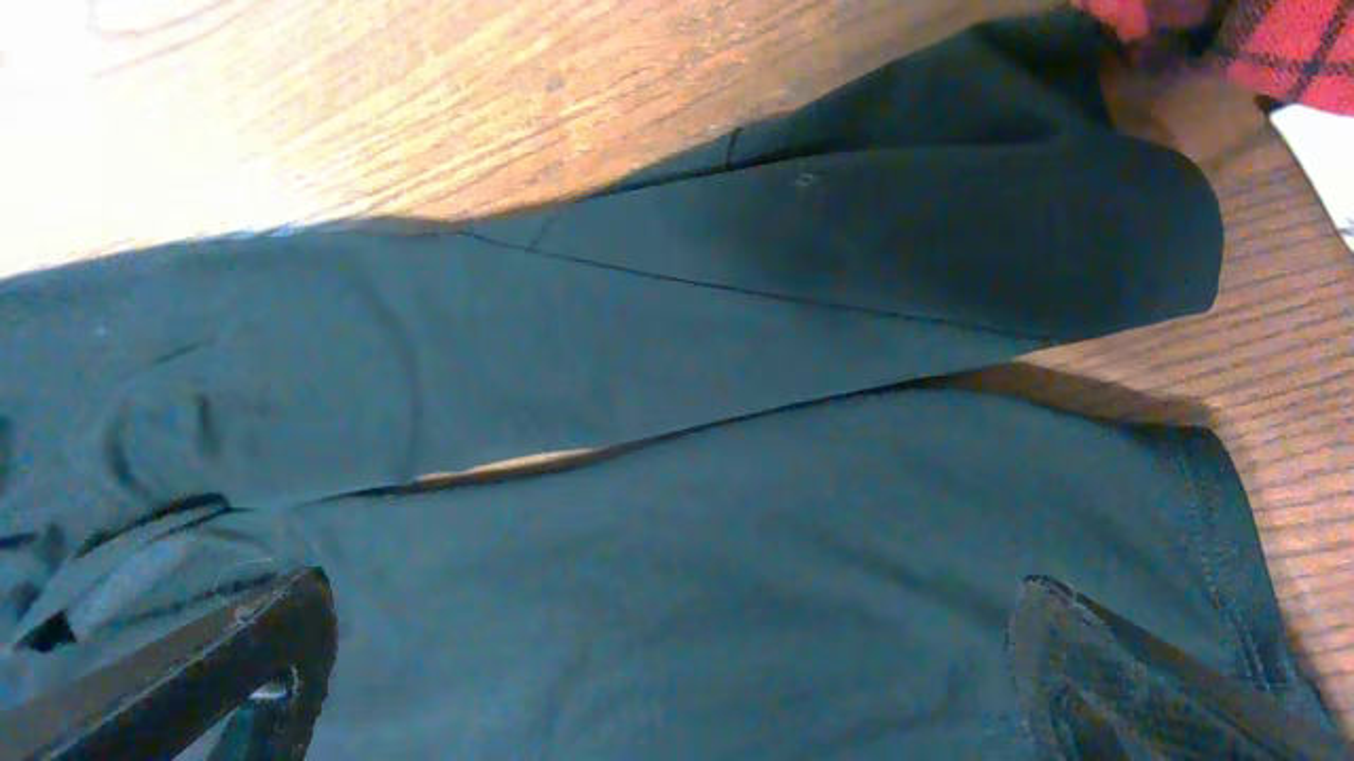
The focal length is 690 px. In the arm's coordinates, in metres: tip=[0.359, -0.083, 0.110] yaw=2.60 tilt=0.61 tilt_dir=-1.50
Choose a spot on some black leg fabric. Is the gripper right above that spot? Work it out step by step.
Black leg fabric: at (739, 362)
Going straight down, the gripper lands at: (819, 516)
Offset right in the picture ≈ -0.025 m
Offset up in the picture ≈ 0.047 m
Picture right, in the arm's axes = (cos(yaw), sin(yaw)) = (cos(2.60), sin(2.60)) = (-0.857, 0.516)
Picture up, in the arm's axes = (-sin(yaw), cos(yaw)) = (-0.516, -0.857)
Move = offset right × picture right + offset up × picture up = -0.025 × (-0.857, 0.516) + 0.047 × (-0.516, -0.857) = (-0.003, -0.053) m
Goal = tip + move = (0.359, -0.083) + (-0.003, -0.053) = (0.356, -0.136) m
Distance to move = √((-0.003)² + (-0.053)²) = 0.053 m
Lined up (within 0.02 m)? 0.053 ≥ 0.02, so no
